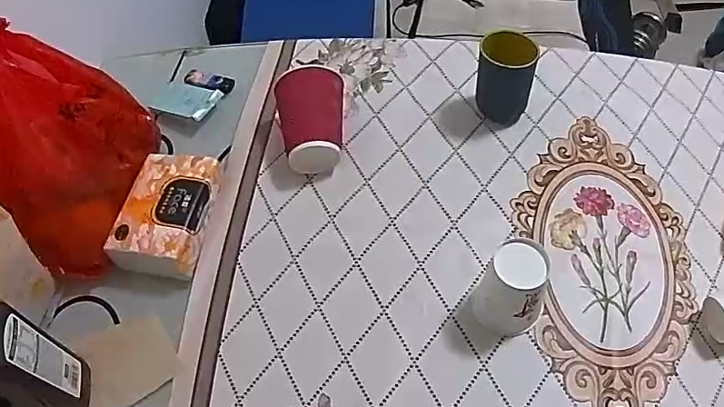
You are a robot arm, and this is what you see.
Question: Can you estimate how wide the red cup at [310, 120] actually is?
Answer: 0.076 m

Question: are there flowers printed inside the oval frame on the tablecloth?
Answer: Yes, a bunch of flowers is printed inside the oval frame.

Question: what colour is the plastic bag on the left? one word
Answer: Red

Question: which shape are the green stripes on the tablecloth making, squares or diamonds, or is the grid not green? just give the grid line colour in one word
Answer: Grey

